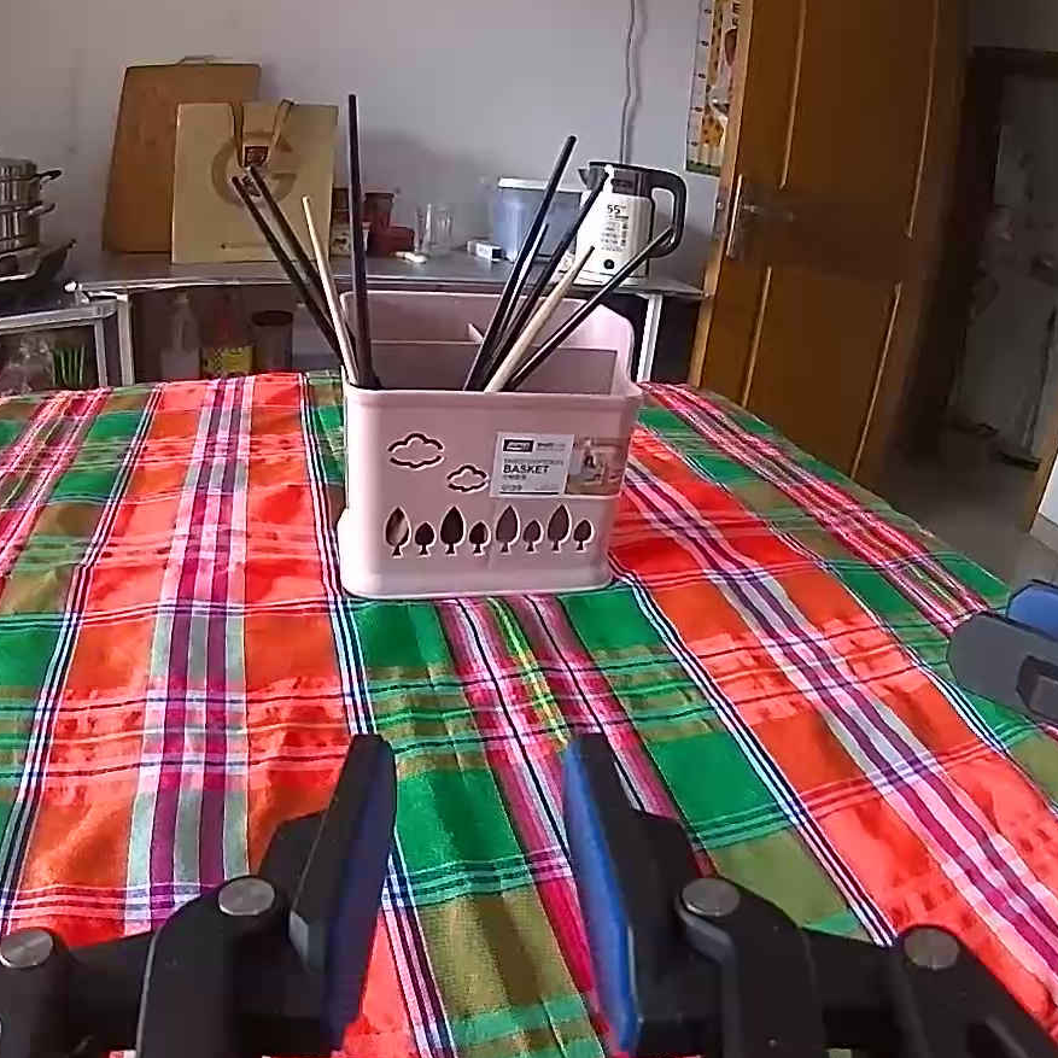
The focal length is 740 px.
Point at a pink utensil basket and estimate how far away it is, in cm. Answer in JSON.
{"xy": [469, 496], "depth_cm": 36.8}
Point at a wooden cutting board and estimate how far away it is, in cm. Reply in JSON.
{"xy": [155, 93], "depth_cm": 125.8}
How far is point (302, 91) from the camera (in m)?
1.38
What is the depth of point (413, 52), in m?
1.40
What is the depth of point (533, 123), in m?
1.56
